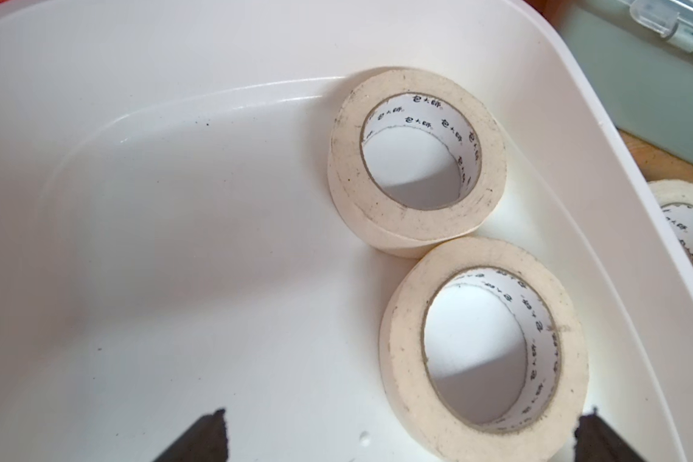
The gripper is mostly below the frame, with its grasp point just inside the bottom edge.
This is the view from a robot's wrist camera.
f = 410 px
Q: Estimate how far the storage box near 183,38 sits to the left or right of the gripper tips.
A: left by 12.0 cm
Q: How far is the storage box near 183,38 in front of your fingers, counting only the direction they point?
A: 18.6 cm
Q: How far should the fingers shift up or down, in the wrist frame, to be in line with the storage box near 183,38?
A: up by 6.1 cm
